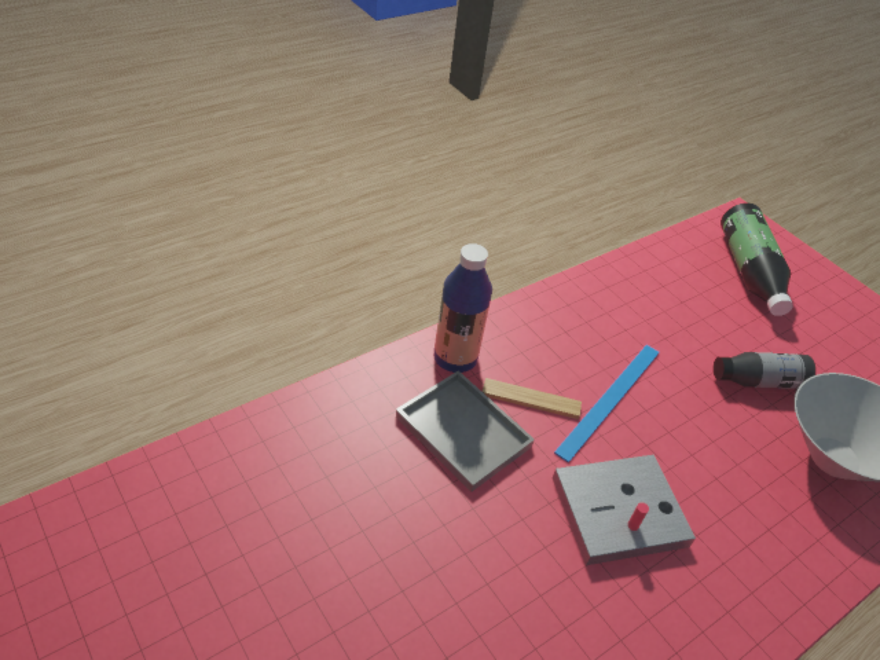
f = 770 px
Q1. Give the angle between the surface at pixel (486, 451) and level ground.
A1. 0°.

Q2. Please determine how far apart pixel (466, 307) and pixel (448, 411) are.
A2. 0.128 m.

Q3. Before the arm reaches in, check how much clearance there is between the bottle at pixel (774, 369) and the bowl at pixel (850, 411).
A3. 0.037 m.

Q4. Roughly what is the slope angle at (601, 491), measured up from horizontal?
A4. 0°.

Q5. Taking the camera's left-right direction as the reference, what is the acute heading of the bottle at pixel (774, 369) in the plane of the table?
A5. 2°.

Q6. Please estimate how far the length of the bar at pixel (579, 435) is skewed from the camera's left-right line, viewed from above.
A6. 52°.

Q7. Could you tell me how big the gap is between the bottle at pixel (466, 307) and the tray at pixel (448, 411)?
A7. 0.009 m.

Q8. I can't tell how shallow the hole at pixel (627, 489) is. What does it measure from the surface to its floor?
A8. 0.011 m.

